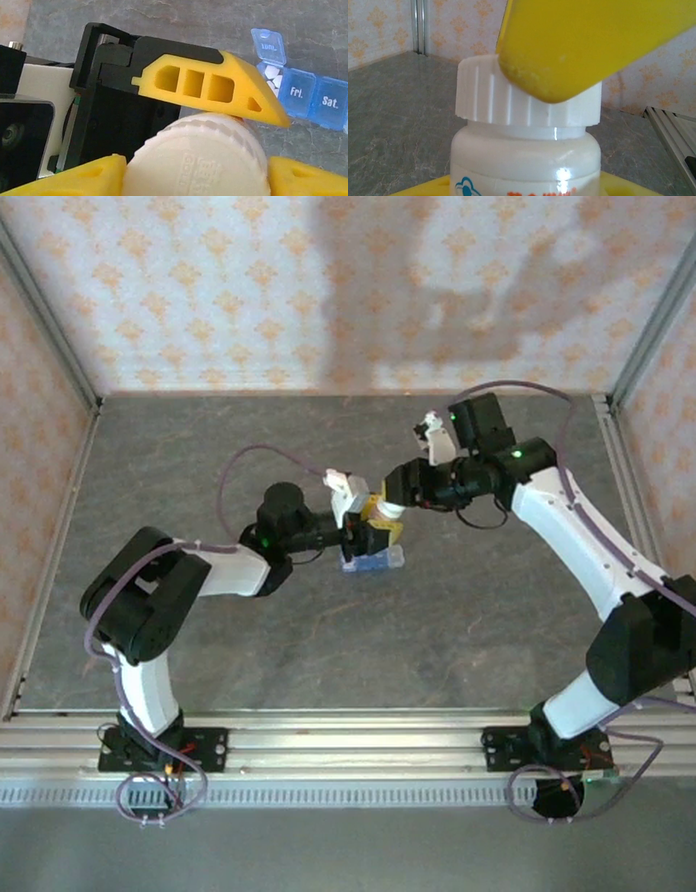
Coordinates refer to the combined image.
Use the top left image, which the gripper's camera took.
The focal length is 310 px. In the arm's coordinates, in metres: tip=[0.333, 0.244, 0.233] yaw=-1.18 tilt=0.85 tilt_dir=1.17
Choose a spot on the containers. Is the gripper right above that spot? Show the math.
Containers: at (326, 98)
Going straight down, the gripper lands at: (198, 171)
Offset right in the picture ≈ -0.018 m, after correcting for the viewing angle (in raw pixels, the point is right of the landing spot)
Offset up in the picture ≈ 0.016 m
Picture right, in the arm's axes = (cos(yaw), sin(yaw)) = (cos(-1.18), sin(-1.18)) = (0.381, -0.925)
Picture up, in the arm's axes = (-sin(yaw), cos(yaw)) = (0.925, 0.381)
Move = offset right × picture right + offset up × picture up = -0.018 × (0.381, -0.925) + 0.016 × (0.925, 0.381) = (0.008, 0.023) m
Goal = tip + move = (0.333, 0.244) + (0.008, 0.023) = (0.341, 0.267) m
Length of the move = √(0.008² + 0.023²) = 0.024 m
Lined up (within 0.02 m)? 0.024 ≥ 0.02, so no
